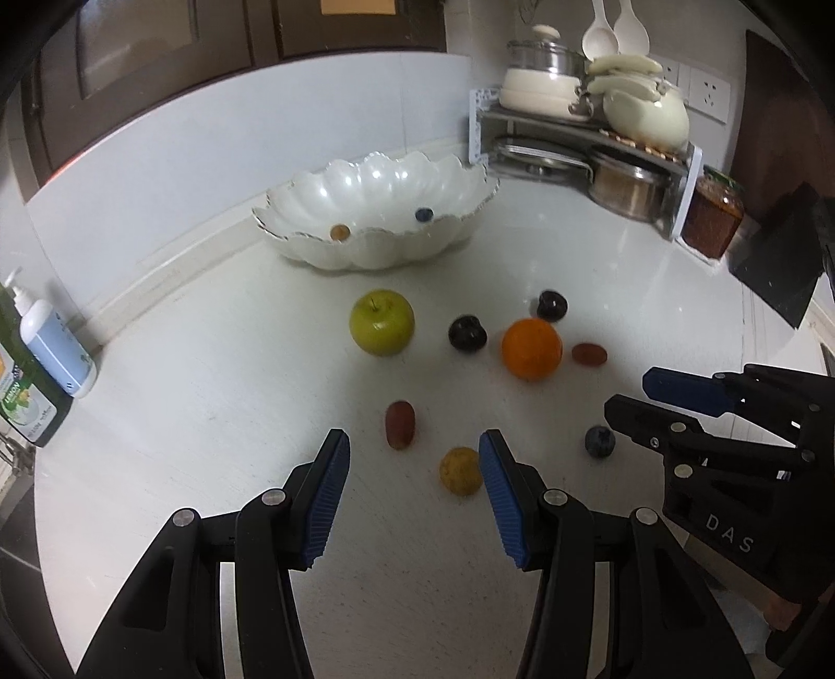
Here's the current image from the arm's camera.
1. What's the straight distance from the yellow-green fruit at (381, 324) over to the blueberry at (598, 437)?
approx. 164 millimetres
2. Where along the depth axis is the yellow-green fruit at (381, 324), counting from the camera?
approx. 220 millimetres
3. Is the yellow-green fruit at (381, 324) more than 100 millimetres wide, edge to edge?
no
4. From the camera, how far is the white scalloped bowl at (375, 196)?
approx. 431 millimetres
